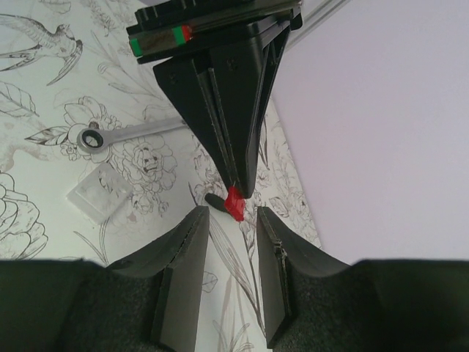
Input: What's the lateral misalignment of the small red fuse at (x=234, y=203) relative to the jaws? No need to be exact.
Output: Right: 5 millimeters
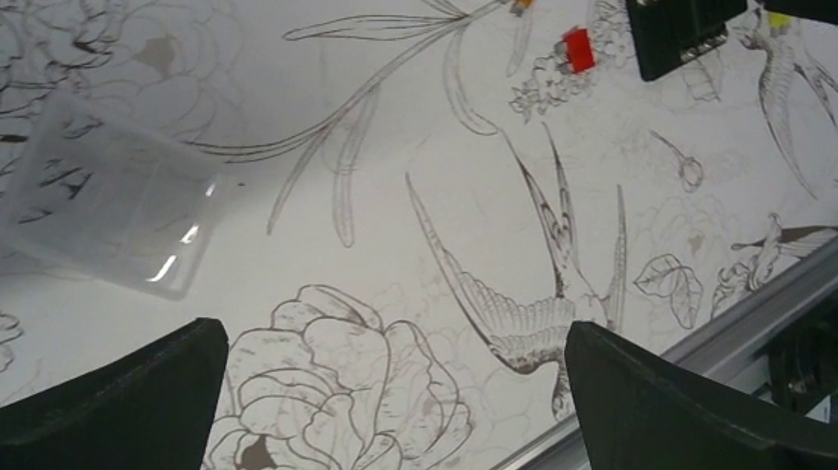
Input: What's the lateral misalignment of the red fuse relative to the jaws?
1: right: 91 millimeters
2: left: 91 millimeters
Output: 1
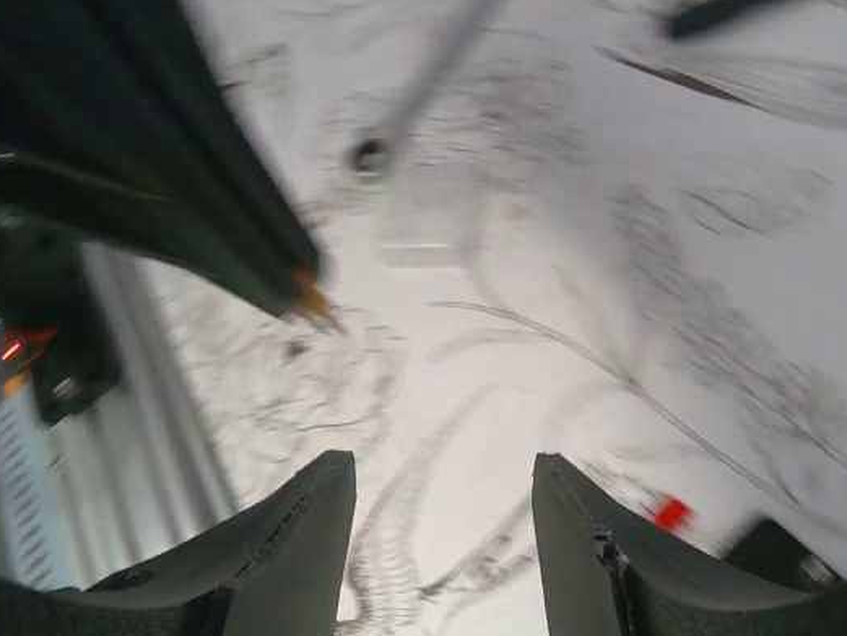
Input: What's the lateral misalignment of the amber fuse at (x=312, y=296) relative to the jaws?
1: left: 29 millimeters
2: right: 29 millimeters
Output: 1
